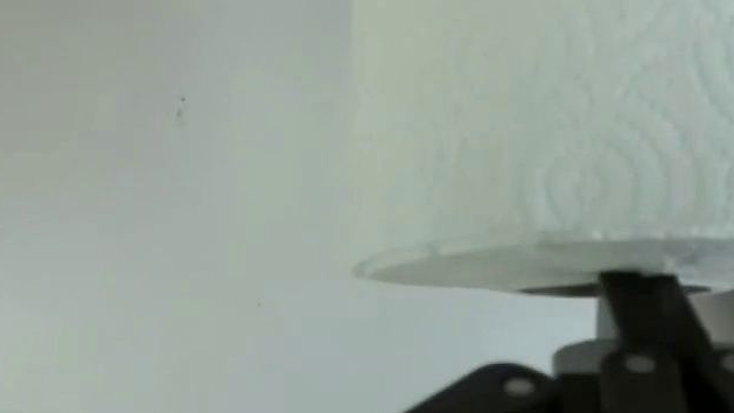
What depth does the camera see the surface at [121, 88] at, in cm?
43.4
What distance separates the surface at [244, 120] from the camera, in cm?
44.4
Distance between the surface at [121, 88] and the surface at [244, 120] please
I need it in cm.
5.9
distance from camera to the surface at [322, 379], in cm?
45.0
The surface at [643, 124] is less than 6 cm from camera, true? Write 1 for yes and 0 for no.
0
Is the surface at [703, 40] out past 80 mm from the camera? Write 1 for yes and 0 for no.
1
